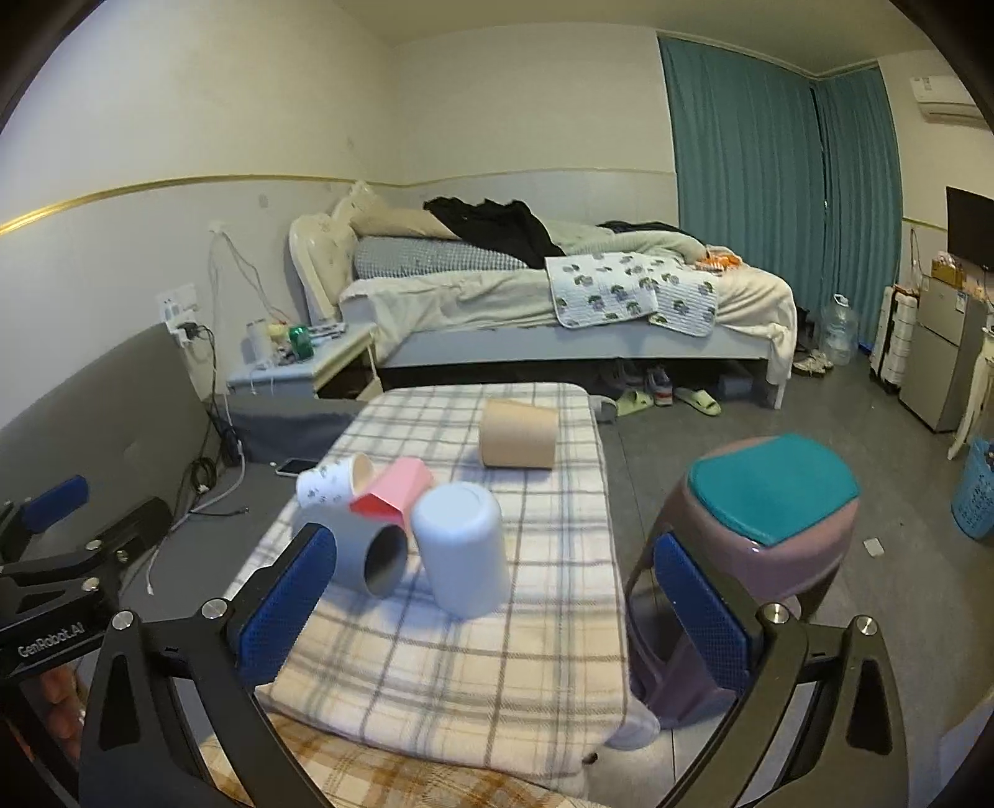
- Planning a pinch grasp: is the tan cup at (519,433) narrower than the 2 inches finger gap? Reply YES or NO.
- NO
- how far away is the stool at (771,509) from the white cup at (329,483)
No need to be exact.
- 22 inches
